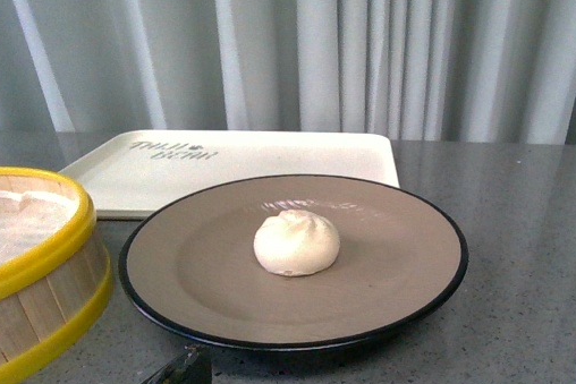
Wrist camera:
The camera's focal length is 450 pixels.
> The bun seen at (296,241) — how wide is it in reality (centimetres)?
5.8
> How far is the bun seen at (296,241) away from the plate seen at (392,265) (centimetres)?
7.0
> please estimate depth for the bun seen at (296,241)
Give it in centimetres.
29.3
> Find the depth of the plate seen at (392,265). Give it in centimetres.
31.5
